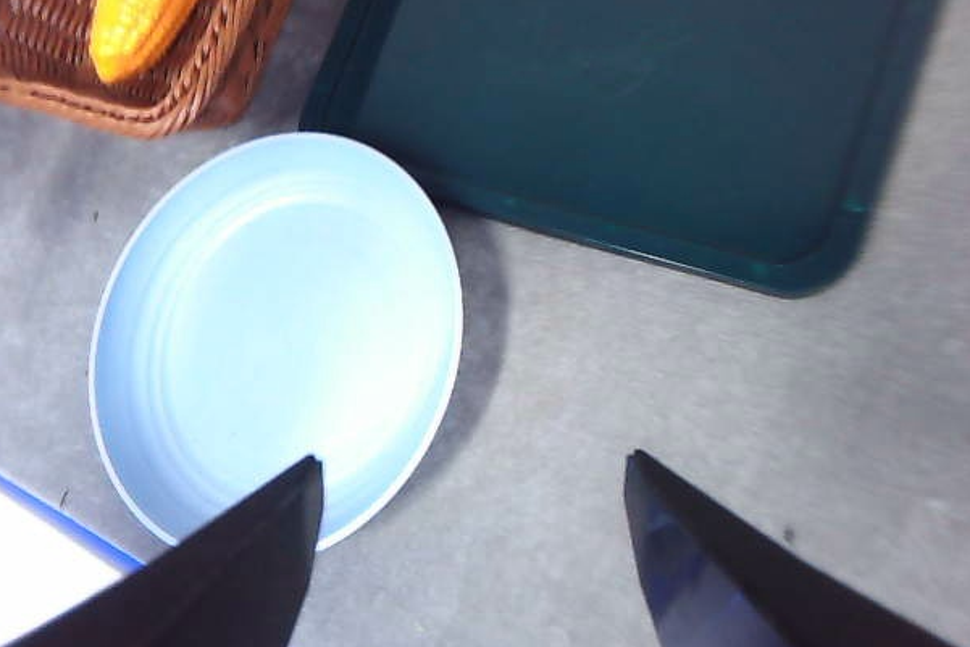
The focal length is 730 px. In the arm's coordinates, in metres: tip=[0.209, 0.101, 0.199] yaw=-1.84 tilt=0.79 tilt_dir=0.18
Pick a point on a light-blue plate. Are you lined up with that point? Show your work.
Light-blue plate: pixel (283, 312)
Going straight down, the gripper lands at: (655, 516)
Gap right in the picture ≈ -0.174 m
Gap up in the picture ≈ 0.097 m
Picture right, in the arm's axes = (cos(yaw), sin(yaw)) = (cos(-1.84), sin(-1.84)) = (-0.266, -0.964)
Picture up, in the arm's axes = (-sin(yaw), cos(yaw)) = (0.964, -0.266)
Move = gap right × picture right + gap up × picture up = -0.174 × (-0.266, -0.964) + 0.097 × (0.964, -0.266) = (0.140, 0.142) m
Target = tip + move = (0.209, 0.101) + (0.140, 0.142) = (0.349, 0.243) m
Distance to move = √(0.140² + 0.142²) = 0.199 m
Lined up (within 0.02 m)? 0.199 ≥ 0.02, so no
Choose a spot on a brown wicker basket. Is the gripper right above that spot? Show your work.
Brown wicker basket: pixel (20, 41)
Going straight down, the gripper lands at: (655, 516)
Gap right in the picture ≈ -0.337 m
Gap up in the picture ≈ 0.265 m
Picture right, in the arm's axes = (cos(yaw), sin(yaw)) = (cos(-1.84), sin(-1.84)) = (-0.266, -0.964)
Picture up, in the arm's axes = (-sin(yaw), cos(yaw)) = (0.964, -0.266)
Move = gap right × picture right + gap up × picture up = -0.337 × (-0.266, -0.964) + 0.265 × (0.964, -0.266) = (0.345, 0.254) m
Target = tip + move = (0.209, 0.101) + (0.345, 0.254) = (0.554, 0.355) m
Distance to move = √(0.345² + 0.254²) = 0.428 m
Lined up (within 0.02 m)? 0.428 ≥ 0.02, so no
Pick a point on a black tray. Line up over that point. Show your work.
Black tray: pixel (677, 92)
Going straight down, the gripper lands at: (655, 516)
Gap right in the picture ≈ 0.023 m
Gap up in the picture ≈ 0.173 m
Picture right, in the arm's axes = (cos(yaw), sin(yaw)) = (cos(-1.84), sin(-1.84)) = (-0.266, -0.964)
Picture up, in the arm's axes = (-sin(yaw), cos(yaw)) = (0.964, -0.266)
Move = gap right × picture right + gap up × picture up = 0.023 × (-0.266, -0.964) + 0.173 × (0.964, -0.266) = (0.161, -0.068) m
Target = tip + move = (0.209, 0.101) + (0.161, -0.068) = (0.370, 0.033) m
Distance to move = √(0.161² + (-0.068)²) = 0.175 m
Lined up before the move (within 0.02 m)? 0.175 ≥ 0.02, so no
